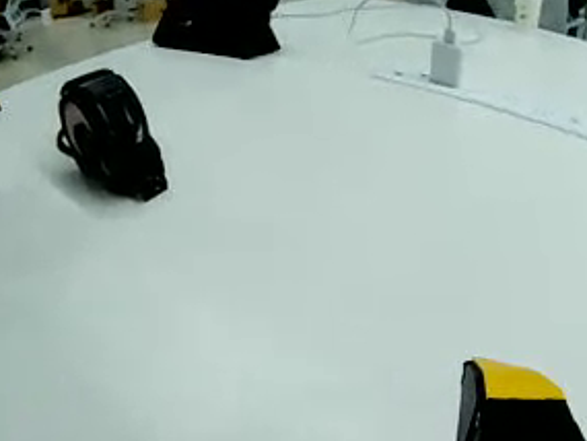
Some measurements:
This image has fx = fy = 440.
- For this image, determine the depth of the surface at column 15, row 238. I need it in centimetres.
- I'd estimate 27.0 centimetres.
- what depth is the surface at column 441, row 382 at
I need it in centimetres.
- 19.2 centimetres.
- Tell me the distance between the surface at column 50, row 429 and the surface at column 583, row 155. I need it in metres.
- Looks like 0.462 metres.
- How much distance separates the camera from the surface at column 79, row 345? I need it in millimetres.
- The depth is 202 millimetres.
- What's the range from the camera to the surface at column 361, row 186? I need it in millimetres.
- The depth is 322 millimetres.
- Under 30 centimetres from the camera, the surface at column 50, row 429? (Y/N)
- Y
